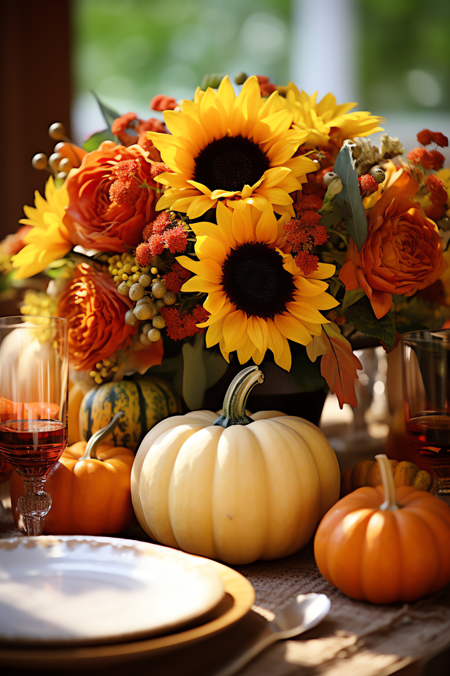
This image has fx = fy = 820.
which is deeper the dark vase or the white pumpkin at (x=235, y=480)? The dark vase is the farther one.
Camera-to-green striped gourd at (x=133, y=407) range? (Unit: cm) 77.6 cm.
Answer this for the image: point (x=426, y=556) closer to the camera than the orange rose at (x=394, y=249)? Yep.
